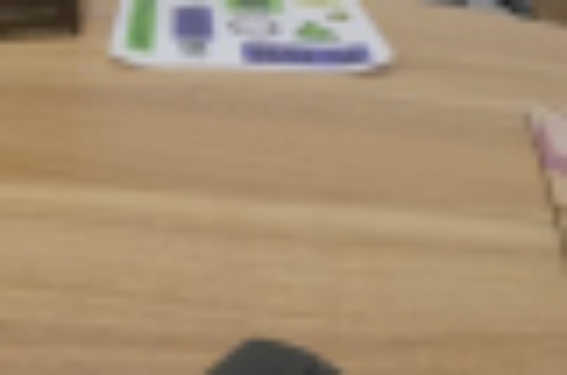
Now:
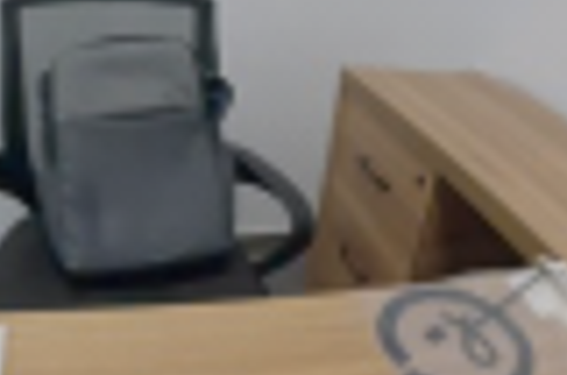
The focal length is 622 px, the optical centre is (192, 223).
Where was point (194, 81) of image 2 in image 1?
out of view
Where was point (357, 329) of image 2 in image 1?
out of view
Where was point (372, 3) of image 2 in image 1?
out of view
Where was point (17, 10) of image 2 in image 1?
out of view
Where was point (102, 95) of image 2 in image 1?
out of view
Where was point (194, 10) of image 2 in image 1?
out of view
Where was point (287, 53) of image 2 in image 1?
out of view
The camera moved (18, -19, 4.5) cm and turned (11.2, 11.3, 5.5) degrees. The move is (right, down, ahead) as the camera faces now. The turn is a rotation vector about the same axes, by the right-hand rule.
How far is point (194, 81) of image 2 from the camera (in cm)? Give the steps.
In image 1: out of view, so can't triangulate
Estimated depth ≈ 109.2 cm
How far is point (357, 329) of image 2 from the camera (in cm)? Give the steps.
In image 1: out of view, so can't triangulate
Estimated depth ≈ 54.4 cm
